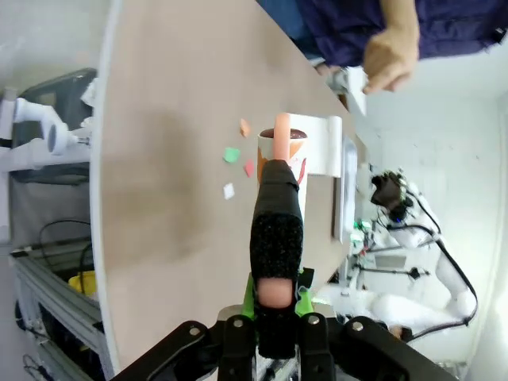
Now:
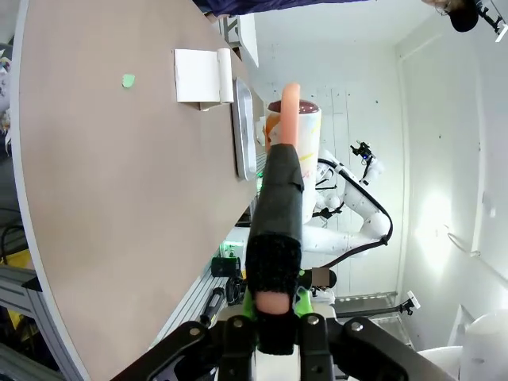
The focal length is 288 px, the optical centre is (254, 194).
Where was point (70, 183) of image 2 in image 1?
[156, 273]
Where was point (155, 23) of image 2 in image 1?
[264, 85]
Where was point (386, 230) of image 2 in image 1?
[470, 311]
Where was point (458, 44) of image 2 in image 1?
out of view
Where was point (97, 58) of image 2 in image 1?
[197, 134]
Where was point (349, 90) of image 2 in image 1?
[451, 144]
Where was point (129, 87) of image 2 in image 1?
[232, 163]
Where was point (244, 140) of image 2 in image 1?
[344, 198]
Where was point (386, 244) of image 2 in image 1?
[467, 324]
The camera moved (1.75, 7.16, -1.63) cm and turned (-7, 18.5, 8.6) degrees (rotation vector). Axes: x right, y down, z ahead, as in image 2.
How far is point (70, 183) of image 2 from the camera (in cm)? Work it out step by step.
Same point in image 1: (156, 273)
Lens distortion: too large to triangulate
Depth by eye ≈ 23.0 cm
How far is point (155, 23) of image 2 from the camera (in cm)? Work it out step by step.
Same point in image 1: (264, 85)
Lens distortion: too large to triangulate
Depth by eye ≈ 38.9 cm
